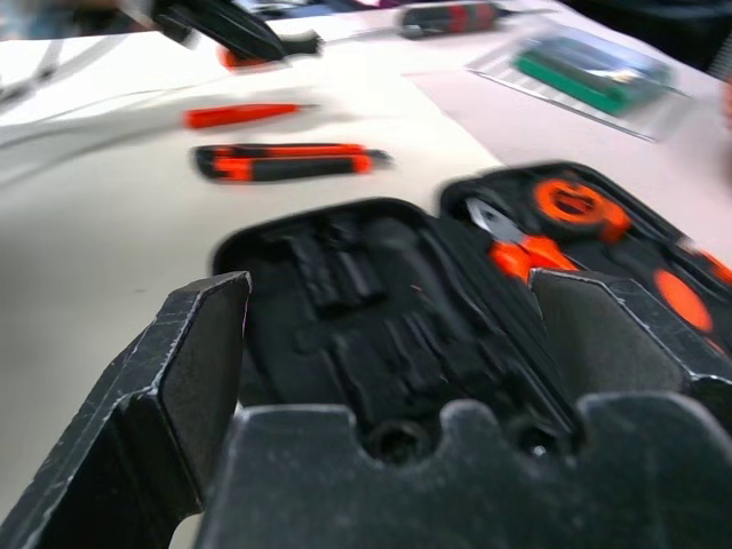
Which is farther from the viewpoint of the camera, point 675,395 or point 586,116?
point 586,116

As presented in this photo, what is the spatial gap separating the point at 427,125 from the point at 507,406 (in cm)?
29.9

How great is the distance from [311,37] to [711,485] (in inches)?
16.03

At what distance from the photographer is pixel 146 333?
0.220 ft

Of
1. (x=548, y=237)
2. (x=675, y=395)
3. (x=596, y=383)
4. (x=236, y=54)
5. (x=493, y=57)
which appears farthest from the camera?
(x=493, y=57)

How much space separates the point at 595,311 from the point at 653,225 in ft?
0.90

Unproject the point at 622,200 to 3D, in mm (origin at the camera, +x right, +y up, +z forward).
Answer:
(182, 51, 316)

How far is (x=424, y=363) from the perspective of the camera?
22.4cm

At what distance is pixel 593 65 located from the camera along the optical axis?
1.624 feet

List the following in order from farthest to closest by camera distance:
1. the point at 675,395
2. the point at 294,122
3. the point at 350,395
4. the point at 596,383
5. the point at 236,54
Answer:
1. the point at 294,122
2. the point at 236,54
3. the point at 350,395
4. the point at 596,383
5. the point at 675,395

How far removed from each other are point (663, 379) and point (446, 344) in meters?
0.17

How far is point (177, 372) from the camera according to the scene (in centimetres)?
6.2

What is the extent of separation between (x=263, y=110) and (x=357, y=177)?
0.13 meters

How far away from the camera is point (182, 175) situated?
35.6 cm

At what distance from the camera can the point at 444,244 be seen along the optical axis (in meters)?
0.28

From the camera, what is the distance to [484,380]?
0.711ft

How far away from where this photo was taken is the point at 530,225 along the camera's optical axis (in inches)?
11.53

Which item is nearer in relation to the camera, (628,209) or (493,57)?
(628,209)

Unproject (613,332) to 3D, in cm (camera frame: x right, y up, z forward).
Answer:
(3.9, -0.9, 7.1)

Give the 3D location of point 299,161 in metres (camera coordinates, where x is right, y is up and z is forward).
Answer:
(-0.048, 0.086, 0.349)

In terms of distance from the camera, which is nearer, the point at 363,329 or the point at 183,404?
the point at 183,404

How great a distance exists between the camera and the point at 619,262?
0.878 feet

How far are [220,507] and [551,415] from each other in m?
0.19
